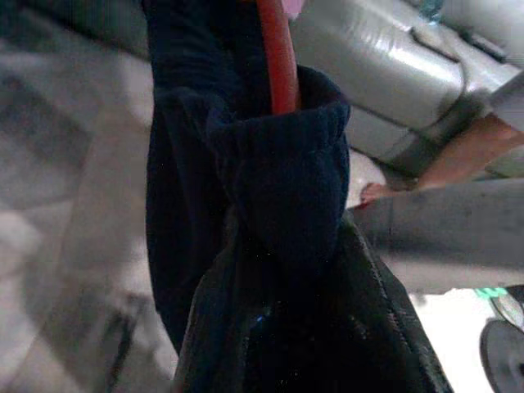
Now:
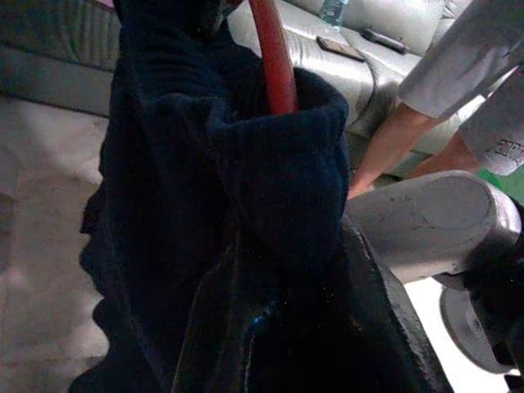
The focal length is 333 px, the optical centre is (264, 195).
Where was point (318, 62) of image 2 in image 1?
[408, 56]
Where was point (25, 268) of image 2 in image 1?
[91, 200]
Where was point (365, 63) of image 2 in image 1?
[459, 64]
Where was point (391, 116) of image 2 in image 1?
[474, 126]
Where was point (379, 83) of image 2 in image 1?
[469, 88]
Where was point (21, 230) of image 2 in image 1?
[93, 166]
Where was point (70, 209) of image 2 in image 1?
[137, 156]
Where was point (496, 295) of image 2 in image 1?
out of view
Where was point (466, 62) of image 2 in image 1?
out of view
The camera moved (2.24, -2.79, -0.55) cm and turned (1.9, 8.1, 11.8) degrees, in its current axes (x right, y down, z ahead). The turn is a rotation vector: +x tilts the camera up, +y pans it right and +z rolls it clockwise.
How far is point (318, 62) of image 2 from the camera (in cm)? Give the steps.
In image 1: (408, 56)
Lens distortion: small
With the camera's turn undone = (408, 56) rotated by (-1.9, -8.1, -11.8) degrees = (326, 54)
Parallax in x = 326 - 318 = 8 px, too small to triangulate
Depth by eye ~ 105.1 cm
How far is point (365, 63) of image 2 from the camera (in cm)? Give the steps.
In image 1: (459, 64)
Lens distortion: small
With the camera's turn undone = (459, 64) rotated by (-1.9, -8.1, -11.8) degrees = (372, 55)
Parallax in y = 55 - 63 = -8 px, too small to triangulate
Depth by eye ~ 117.6 cm
